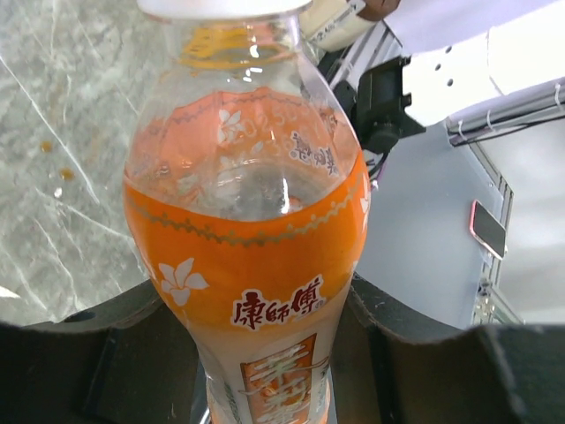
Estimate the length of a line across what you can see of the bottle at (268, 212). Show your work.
Physical span ≈ 5.2 cm
Opposite edges: (124, 212), (367, 212)
Apparent span = 367 - 124 = 243 px
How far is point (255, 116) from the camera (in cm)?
6.6
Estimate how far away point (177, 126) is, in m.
0.067
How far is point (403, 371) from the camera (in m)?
0.052
